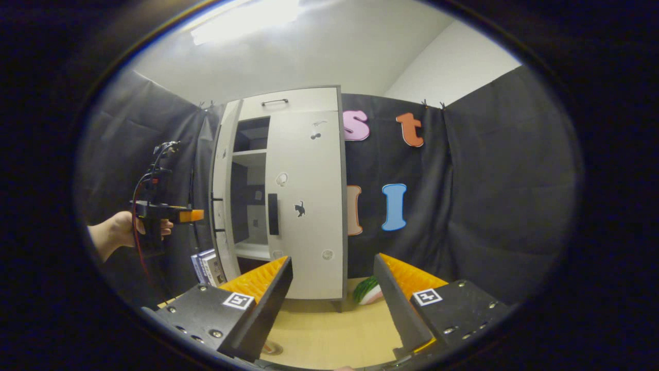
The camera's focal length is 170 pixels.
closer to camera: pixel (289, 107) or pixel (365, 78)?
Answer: pixel (289, 107)
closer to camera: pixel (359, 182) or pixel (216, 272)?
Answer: pixel (216, 272)
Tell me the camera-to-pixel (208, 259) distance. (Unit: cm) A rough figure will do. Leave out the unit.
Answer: 56
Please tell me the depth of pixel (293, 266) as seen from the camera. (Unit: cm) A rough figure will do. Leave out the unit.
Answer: 53
